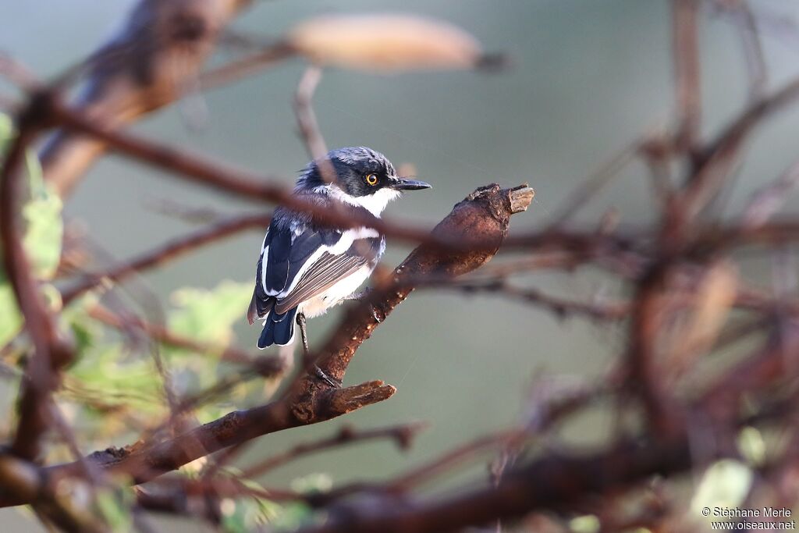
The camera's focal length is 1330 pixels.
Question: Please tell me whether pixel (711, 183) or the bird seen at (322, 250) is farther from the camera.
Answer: Looks like the bird seen at (322, 250).

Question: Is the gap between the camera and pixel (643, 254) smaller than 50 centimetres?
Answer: yes

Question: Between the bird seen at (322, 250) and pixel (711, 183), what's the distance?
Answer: Somewhere around 32.8 centimetres.

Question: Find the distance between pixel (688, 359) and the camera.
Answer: 25.5 centimetres, roughly.

